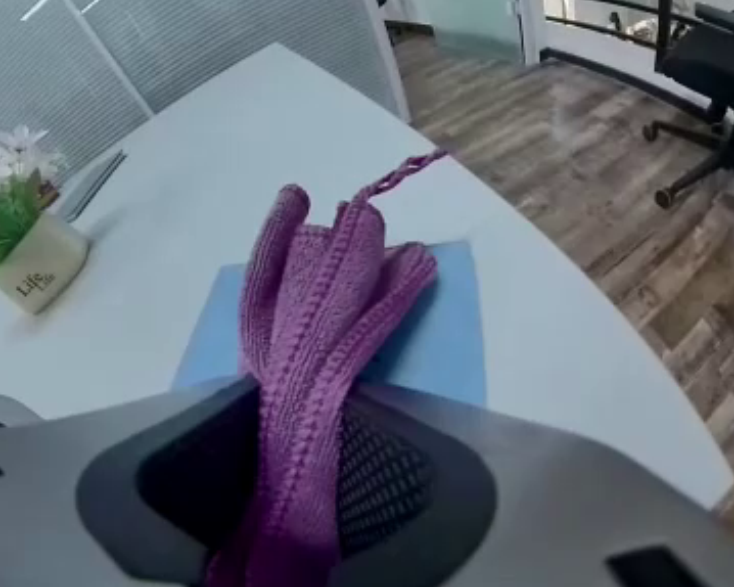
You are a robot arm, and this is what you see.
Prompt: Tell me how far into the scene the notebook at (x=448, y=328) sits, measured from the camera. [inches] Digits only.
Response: 4.9

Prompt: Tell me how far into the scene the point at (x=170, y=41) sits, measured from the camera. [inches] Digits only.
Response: 32.2

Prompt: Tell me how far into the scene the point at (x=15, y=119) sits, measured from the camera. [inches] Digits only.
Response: 26.4

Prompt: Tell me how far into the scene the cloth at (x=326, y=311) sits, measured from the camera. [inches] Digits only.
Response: 4.0

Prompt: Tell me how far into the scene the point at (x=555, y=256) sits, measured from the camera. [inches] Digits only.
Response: 5.3

